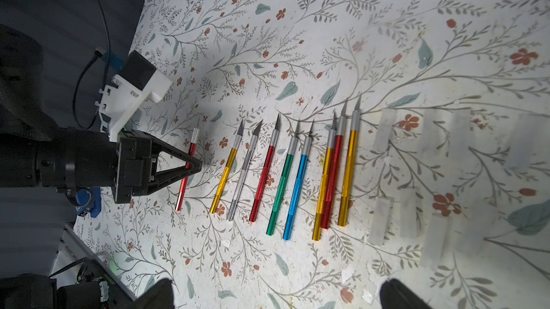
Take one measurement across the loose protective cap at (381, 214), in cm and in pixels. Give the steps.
Real span ≈ 4.1 cm
Opposite edges: (375, 244), (385, 198)
Apparent span = √((385 - 375)² + (244 - 198)²) = 47 px
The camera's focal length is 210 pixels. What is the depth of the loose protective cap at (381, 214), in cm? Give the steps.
Distance from the camera = focal length × real span / apparent span = 210 × 4.1 / 47 = 18.3 cm
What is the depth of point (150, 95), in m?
0.24
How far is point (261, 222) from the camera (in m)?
0.26
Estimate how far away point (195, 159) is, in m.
0.29
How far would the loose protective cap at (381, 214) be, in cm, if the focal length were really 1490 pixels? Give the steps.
Distance from the camera = focal length × real span / apparent span = 1490 × 4.1 / 47 = 130.0 cm
